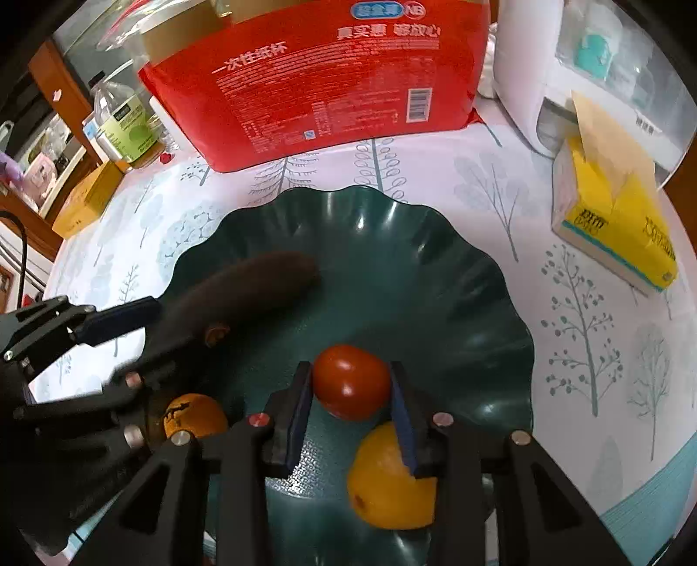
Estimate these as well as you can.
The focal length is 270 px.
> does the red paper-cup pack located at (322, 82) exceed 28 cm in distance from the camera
no
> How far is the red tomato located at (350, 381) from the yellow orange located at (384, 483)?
The distance is about 4.5 cm.
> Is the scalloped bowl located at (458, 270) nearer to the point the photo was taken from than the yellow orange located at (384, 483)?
no
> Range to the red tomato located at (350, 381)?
The camera is 10.7 cm from the red tomato located at (350, 381).
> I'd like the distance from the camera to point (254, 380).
Looks like 14.4 cm.
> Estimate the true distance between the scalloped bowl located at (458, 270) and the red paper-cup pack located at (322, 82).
Looks like 16.7 cm.
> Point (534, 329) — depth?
13.8 cm from the camera.
